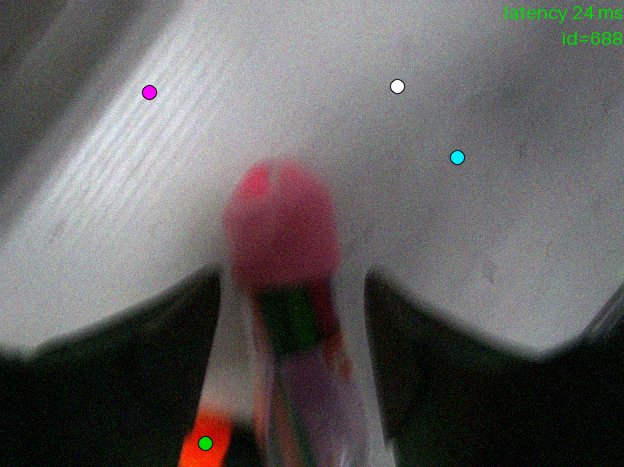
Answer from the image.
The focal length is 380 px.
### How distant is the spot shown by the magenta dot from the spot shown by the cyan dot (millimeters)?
136

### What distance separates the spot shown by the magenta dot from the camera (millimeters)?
148

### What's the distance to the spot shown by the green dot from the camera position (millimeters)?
171

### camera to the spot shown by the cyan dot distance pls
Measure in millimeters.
179

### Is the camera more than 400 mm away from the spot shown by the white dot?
no

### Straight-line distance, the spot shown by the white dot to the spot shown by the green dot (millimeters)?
181

